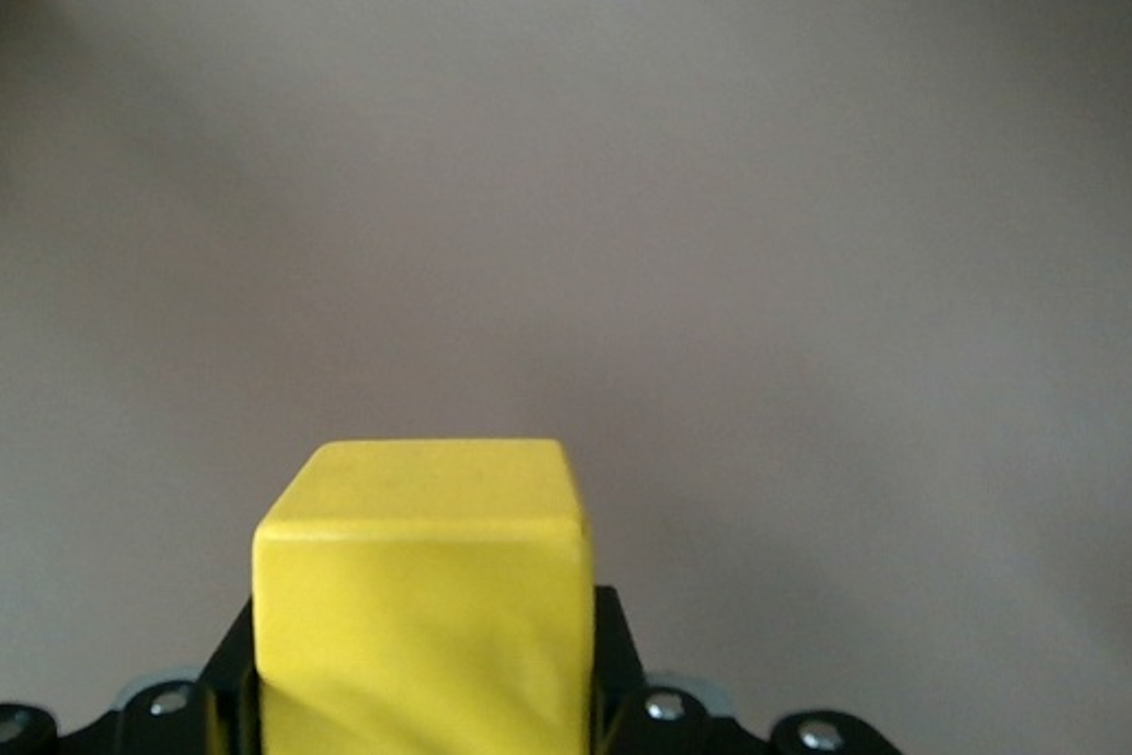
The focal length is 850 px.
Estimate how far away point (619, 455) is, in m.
0.41
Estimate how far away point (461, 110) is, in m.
0.40
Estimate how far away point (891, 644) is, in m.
0.41
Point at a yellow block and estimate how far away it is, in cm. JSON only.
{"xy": [422, 569], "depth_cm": 12.6}
